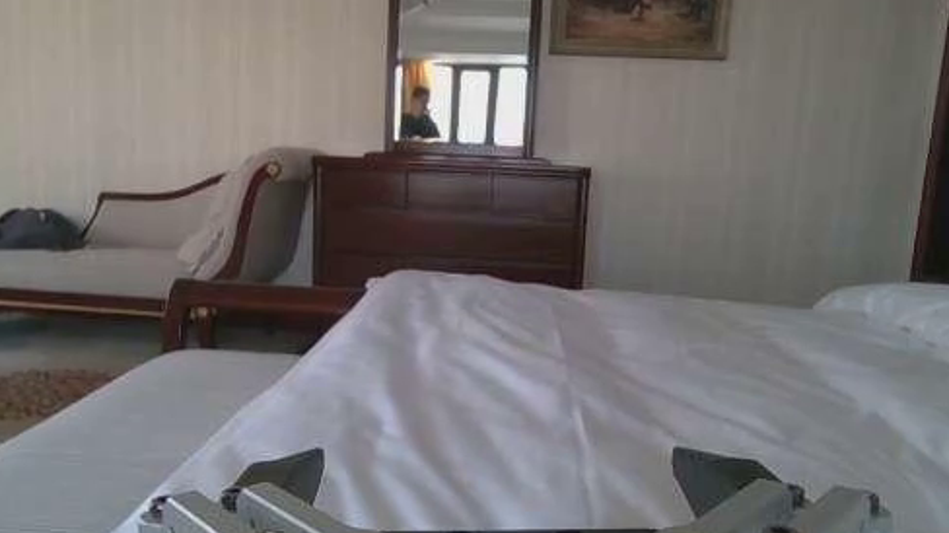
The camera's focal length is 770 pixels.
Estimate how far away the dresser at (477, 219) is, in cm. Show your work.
Actual size ≈ 114.6 cm
Edges: (316, 219), (586, 219)
Size in the image = 586 - 316 = 270 px
Depth = focal length × actual size / size in the image = 770 × 114.6 / 270 = 326.8 cm
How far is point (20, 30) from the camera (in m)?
3.74
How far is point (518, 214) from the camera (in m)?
3.21
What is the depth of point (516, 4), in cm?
350.3
